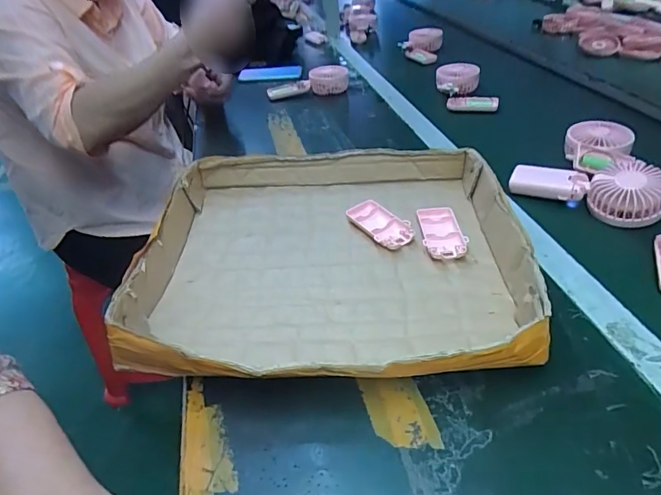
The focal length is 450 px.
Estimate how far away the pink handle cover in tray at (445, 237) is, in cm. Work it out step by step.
Opposite edges: (442, 207), (442, 260)
True span ≈ 6.5 cm
Span in the image = 260 − 207 = 53 px
Depth = focal length × true span / span in the image = 450 × 6.5 / 53 = 55.2 cm
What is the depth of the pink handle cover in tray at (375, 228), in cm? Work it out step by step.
Opposite edges: (351, 207), (410, 242)
True span ≈ 8.7 cm
Span in the image = √((410 − 351)² + (242 − 207)²) = 69 px
Depth = focal length × true span / span in the image = 450 × 8.7 / 69 = 56.7 cm
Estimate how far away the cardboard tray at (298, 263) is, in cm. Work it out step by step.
Opposite edges: (107, 308), (550, 308)
True span ≈ 50.7 cm
Span in the image = 550 − 107 = 443 px
Depth = focal length × true span / span in the image = 450 × 50.7 / 443 = 51.5 cm
